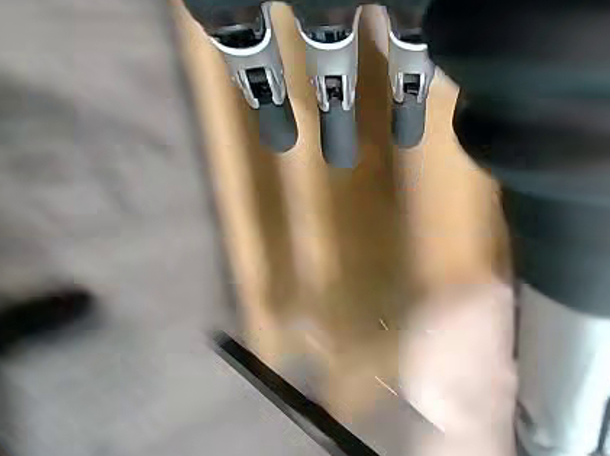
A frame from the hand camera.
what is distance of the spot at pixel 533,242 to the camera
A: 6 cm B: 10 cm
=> A
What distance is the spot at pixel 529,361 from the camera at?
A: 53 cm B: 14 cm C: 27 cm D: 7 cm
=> D
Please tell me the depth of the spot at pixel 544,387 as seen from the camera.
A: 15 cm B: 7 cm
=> B
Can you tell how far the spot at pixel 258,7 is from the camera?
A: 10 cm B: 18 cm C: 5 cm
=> A
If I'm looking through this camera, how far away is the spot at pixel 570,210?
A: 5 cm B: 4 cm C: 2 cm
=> A
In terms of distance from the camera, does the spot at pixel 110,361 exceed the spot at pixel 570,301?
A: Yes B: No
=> A
